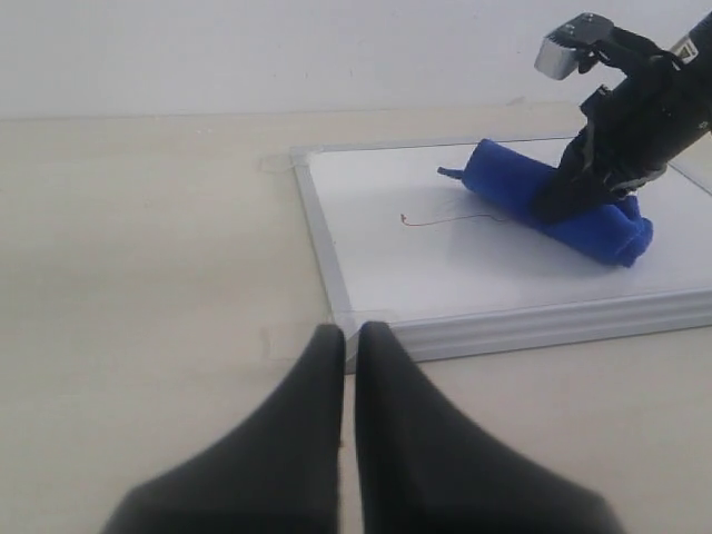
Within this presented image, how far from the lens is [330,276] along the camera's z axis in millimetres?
402

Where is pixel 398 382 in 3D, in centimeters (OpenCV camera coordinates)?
(0.7, 2.3, 9.0)

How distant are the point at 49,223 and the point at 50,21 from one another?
256 mm

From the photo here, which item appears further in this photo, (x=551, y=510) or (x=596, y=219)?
(x=596, y=219)

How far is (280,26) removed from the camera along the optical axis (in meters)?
0.63

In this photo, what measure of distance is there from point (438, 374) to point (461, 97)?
476mm

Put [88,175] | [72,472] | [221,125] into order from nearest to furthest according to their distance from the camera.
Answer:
[72,472] → [88,175] → [221,125]

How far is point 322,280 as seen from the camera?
0.41m

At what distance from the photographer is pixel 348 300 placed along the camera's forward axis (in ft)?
1.25

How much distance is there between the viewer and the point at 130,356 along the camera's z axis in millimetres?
347

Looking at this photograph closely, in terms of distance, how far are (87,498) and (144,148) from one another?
0.39 meters

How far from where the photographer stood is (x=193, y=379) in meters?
0.33

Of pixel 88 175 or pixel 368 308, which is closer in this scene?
pixel 368 308

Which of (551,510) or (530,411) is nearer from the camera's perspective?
(551,510)

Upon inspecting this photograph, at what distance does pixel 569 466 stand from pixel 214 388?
0.20 metres

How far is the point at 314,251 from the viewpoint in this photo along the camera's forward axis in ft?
1.42

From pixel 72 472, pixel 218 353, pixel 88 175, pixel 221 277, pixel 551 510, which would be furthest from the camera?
pixel 88 175

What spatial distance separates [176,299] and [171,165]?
0.692ft

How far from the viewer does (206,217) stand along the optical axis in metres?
0.47

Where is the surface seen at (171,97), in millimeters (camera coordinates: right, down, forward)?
(-214, -171, 648)

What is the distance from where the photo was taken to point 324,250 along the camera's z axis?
427 millimetres

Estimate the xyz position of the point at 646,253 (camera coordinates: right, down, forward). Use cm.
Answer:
(23.2, 0.9, 43.8)

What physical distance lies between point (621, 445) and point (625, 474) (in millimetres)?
17
